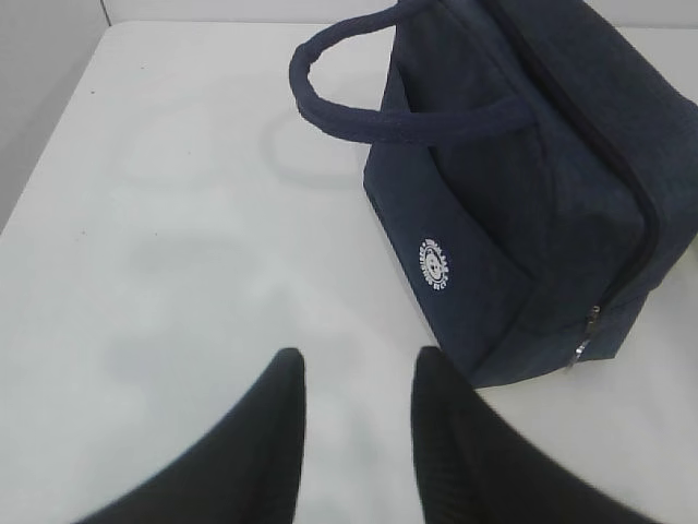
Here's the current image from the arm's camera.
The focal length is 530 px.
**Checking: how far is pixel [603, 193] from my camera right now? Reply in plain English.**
Along the camera's viewing axis, pixel [603, 193] is 25.7 cm out.

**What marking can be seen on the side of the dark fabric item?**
It has a round white emblem on its side.

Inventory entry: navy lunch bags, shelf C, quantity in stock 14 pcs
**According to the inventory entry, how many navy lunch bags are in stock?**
14 pcs

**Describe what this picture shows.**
A dark navy fabric bag with a handle and a zipper sits on a white surface, with two dark gripper fingers in the foreground.

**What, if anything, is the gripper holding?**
The gripper isn't holding anything.

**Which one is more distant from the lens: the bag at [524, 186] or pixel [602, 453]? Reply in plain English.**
Ranking the bag at [524, 186] and pixel [602, 453] by depth, the farther comes out as pixel [602, 453].

